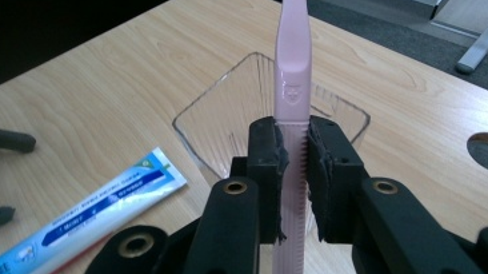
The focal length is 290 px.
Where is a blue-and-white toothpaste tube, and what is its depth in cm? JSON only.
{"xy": [151, 179], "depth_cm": 28.6}
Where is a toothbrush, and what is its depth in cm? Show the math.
Location: (292, 52)
Edges: (277, 124), (309, 124)
Size in pixels = 309 - 277 = 32 px
Real size: about 1.0 cm
Distance from the camera = focal length * real size / size in pixels = 290 * 1.0 / 32 = 9.1 cm
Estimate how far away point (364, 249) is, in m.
0.07
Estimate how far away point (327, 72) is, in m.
0.38
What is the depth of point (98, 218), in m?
0.26
